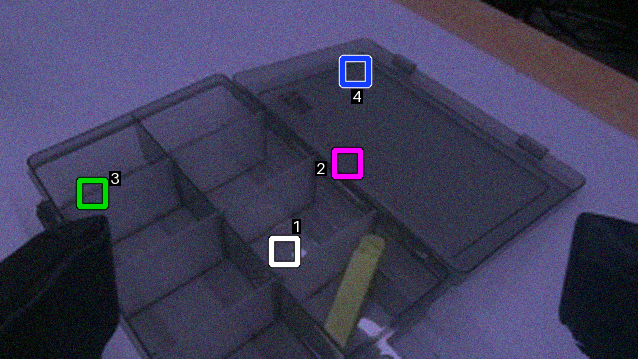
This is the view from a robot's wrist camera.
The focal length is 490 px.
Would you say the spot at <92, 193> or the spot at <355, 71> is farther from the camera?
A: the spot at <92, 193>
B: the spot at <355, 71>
B
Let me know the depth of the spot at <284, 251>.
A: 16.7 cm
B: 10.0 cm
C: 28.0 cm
C
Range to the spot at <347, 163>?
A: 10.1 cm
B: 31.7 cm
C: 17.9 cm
B
